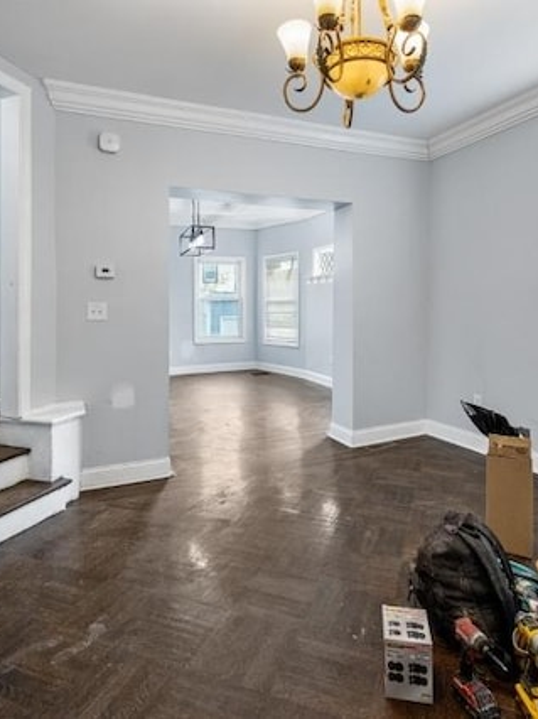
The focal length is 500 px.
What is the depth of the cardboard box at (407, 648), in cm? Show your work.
Edges: (406, 606), (409, 701)
True size ≈ 30.5 cm
Size in the image = √((409 - 406)² + (701 - 606)²) = 95 px
Depth = focal length × true size / size in the image = 500 × 30.5 / 95 = 160.5 cm
